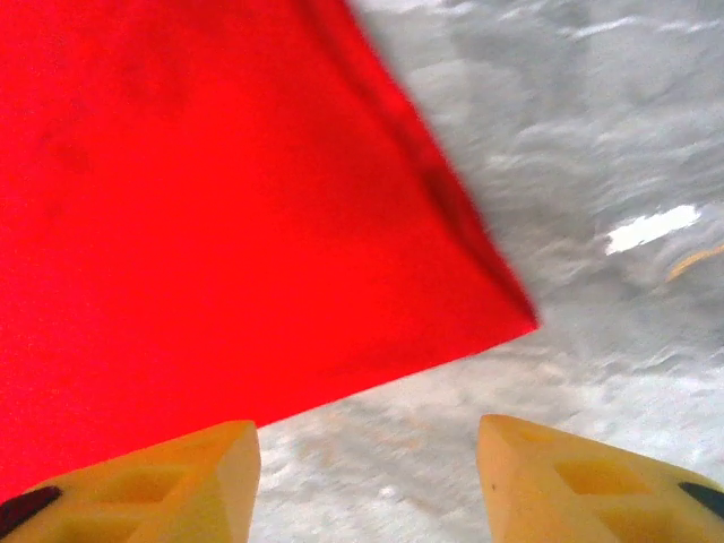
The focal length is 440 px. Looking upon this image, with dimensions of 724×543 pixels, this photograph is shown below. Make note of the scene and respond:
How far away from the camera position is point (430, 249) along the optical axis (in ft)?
0.385

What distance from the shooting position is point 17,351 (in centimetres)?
19.1

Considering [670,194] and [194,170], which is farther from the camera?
[194,170]

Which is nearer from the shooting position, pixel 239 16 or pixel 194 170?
pixel 239 16

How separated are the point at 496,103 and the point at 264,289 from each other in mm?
84

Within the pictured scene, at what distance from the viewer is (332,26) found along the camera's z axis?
99 mm

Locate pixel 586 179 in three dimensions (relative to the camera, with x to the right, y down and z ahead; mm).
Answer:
(51, -21, 100)

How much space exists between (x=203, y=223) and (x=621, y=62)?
0.371ft

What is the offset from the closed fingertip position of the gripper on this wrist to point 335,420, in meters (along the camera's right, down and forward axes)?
(-0.011, 0.018, 0.067)

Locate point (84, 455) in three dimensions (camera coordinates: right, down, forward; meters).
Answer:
(-0.139, 0.091, 0.217)

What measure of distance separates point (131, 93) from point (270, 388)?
0.338ft

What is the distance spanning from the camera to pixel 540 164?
10.2 centimetres

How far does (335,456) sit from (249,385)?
44 millimetres

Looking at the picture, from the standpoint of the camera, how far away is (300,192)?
0.120m

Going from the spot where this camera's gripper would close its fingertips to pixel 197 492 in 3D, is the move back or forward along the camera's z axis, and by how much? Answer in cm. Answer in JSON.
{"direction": "back", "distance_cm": 3.0}

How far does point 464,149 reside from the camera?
4.12 inches

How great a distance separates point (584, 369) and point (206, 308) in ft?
0.388

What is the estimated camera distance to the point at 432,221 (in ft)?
0.375

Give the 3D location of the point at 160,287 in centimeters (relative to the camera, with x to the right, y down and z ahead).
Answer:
(-6.9, 0.5, 14.9)

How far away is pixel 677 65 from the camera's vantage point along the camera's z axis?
0.086 metres

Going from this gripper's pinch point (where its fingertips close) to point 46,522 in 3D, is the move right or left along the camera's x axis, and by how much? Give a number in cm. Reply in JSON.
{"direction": "left", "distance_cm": 4.2}

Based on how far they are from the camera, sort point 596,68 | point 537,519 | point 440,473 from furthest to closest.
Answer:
point 440,473 → point 596,68 → point 537,519

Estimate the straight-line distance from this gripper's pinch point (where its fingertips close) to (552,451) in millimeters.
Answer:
37

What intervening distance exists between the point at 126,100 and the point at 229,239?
0.047 meters

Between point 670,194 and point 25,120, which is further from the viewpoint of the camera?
point 25,120

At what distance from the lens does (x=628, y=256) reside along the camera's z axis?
0.106m

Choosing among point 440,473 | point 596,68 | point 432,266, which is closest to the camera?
point 596,68
